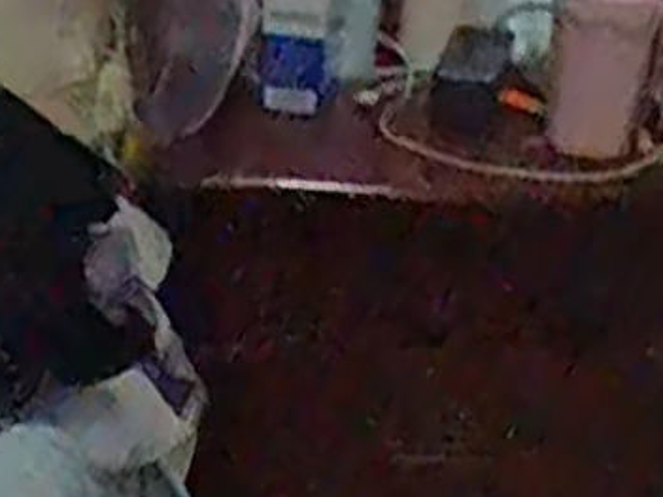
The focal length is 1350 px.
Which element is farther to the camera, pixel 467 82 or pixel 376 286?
pixel 467 82

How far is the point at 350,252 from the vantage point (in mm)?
1011

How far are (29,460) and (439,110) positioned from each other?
57.5 cm

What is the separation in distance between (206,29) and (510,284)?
12.79 inches

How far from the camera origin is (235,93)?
1.10m

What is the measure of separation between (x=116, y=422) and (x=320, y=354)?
0.911 feet

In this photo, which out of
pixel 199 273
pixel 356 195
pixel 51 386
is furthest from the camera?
pixel 199 273

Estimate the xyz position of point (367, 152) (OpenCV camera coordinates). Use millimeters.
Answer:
(29, -78, 1090)

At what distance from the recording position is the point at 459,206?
3.283 feet

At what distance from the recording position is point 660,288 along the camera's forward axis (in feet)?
3.25

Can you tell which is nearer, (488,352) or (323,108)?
(488,352)

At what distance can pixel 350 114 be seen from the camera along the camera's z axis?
110.3cm

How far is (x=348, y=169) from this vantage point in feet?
3.60

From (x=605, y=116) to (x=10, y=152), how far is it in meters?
0.45

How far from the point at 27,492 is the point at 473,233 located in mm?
384

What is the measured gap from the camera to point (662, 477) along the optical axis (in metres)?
0.99

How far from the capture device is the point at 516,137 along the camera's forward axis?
1167mm

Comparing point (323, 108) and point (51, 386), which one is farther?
point (323, 108)

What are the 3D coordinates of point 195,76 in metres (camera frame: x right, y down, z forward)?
(-0.110, -0.139, 1.083)

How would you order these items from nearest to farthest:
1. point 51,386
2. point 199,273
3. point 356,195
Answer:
point 51,386 → point 356,195 → point 199,273

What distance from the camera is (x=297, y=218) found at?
1.02 metres

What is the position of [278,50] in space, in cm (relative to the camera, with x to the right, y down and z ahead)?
(-4.3, -16.2, 109.6)

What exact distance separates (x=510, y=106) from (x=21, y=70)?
1.353 feet
